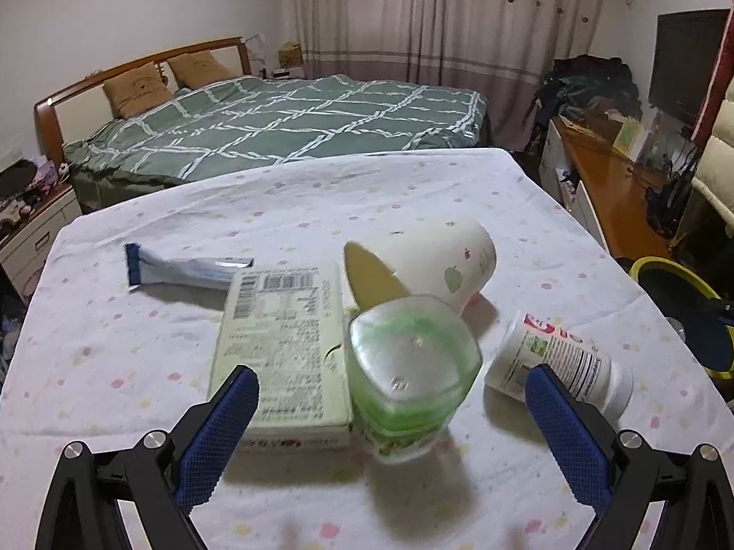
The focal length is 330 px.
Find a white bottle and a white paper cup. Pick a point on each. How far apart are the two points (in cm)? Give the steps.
White bottle: at (589, 375), depth ≈ 14.3 cm
White paper cup: at (445, 258), depth ≈ 19.6 cm
Gap in the image plane ≈ 9.3 cm
Depth gap = 19.6 - 14.3 = 5.3 cm
Distance = sqrt(gap in the image plane^2 + depth gap^2) = sqrt(9.3^2 + 5.3^2) = 10.7 cm
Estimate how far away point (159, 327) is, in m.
0.20
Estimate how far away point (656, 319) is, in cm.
22.9
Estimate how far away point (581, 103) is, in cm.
161.6
